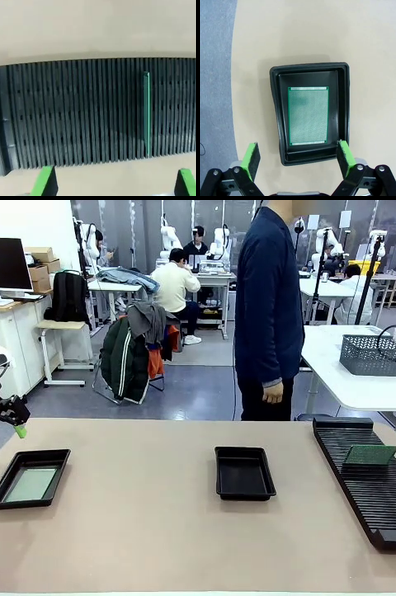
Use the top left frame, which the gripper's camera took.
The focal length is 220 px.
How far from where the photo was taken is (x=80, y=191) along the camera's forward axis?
39.7 centimetres

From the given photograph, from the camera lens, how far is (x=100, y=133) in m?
0.367

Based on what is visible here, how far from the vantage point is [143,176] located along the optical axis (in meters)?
0.408

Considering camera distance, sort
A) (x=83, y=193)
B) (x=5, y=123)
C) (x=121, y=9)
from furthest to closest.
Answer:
(x=83, y=193)
(x=121, y=9)
(x=5, y=123)

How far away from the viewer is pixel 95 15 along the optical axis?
36.2 centimetres

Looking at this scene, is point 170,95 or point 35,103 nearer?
point 35,103

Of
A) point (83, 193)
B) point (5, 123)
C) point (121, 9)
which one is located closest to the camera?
point (5, 123)

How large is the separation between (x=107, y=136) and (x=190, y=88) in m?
0.171

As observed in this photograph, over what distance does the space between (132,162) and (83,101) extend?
0.498 feet

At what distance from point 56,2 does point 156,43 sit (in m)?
0.191

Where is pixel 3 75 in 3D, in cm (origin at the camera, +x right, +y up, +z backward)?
(-15.1, 3.6, -33.1)

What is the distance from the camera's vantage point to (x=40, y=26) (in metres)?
0.354

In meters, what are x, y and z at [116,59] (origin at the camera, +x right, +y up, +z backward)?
(0.030, 0.063, -0.354)

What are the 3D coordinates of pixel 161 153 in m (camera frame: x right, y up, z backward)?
(0.116, -0.102, -0.387)

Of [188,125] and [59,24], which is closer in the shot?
[59,24]

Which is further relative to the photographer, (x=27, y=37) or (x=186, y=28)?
(x=186, y=28)

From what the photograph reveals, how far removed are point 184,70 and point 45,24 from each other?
0.829 ft

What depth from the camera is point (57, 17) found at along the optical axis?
0.355 m

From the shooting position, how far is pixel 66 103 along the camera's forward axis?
0.352 m

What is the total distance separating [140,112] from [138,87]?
41mm

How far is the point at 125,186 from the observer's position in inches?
16.02

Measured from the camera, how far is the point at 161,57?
1.190ft

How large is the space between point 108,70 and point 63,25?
109 mm
